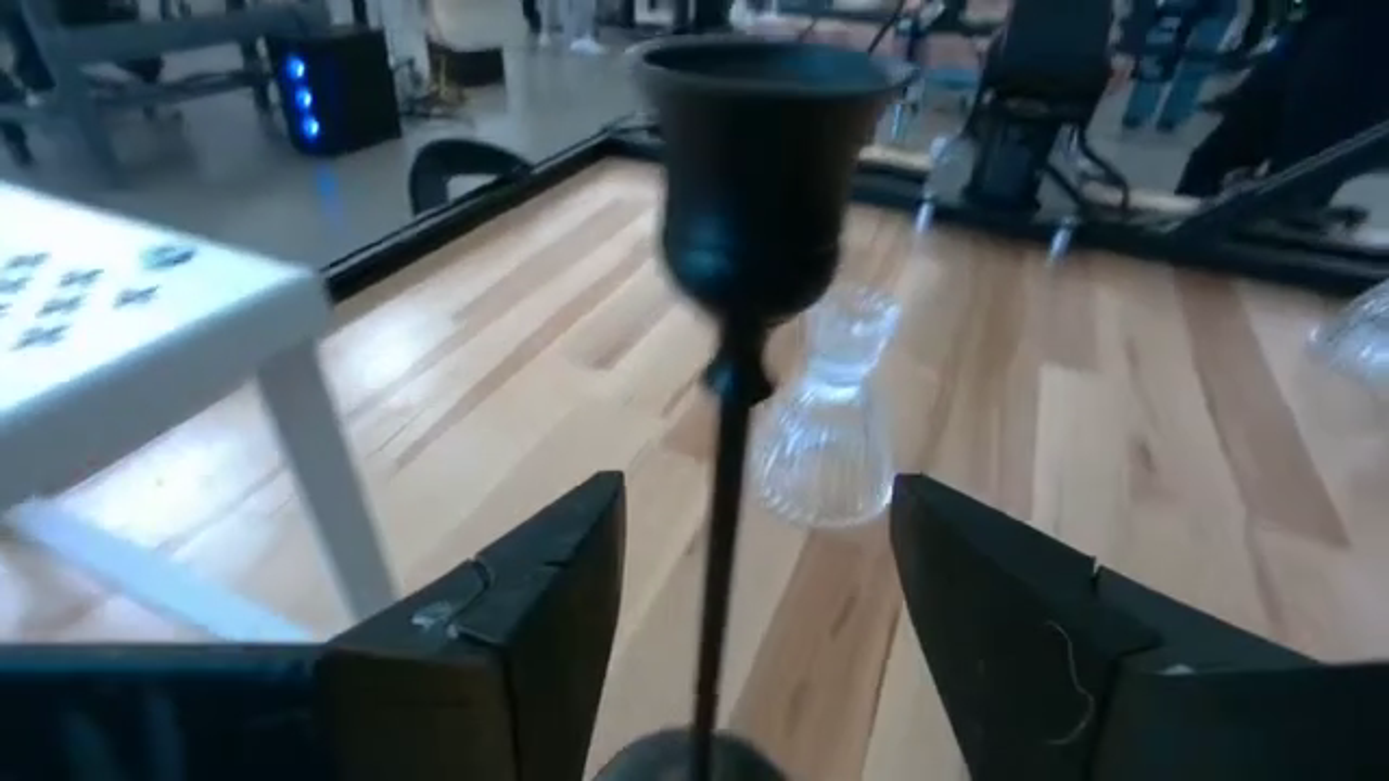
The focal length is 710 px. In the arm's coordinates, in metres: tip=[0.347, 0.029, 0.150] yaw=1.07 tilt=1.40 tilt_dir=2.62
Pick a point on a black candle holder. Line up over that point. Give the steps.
Black candle holder: pixel (749, 196)
Going straight down, the gripper lands at: (764, 518)
Offset right in the picture ≈ -0.010 m
Offset up in the picture ≈ -0.008 m (measured parallel to the ground, though from here the point appears above the landing spot)
Picture right, in the arm's axes = (cos(yaw), sin(yaw)) = (cos(1.07), sin(1.07)) = (0.480, 0.877)
Picture up, in the arm's axes = (-sin(yaw), cos(yaw)) = (-0.877, 0.480)
Move = offset right × picture right + offset up × picture up = -0.010 × (0.480, 0.877) + (-0.008) × (-0.877, 0.480) = (0.002, -0.013) m
Target = tip + move = (0.347, 0.029) + (0.002, -0.013) = (0.349, 0.016) m
Distance to move = √(0.002² + (-0.013)²) = 0.013 m
Lined up before moving (within 0.02 m)? 0.013 < 0.02, so yes
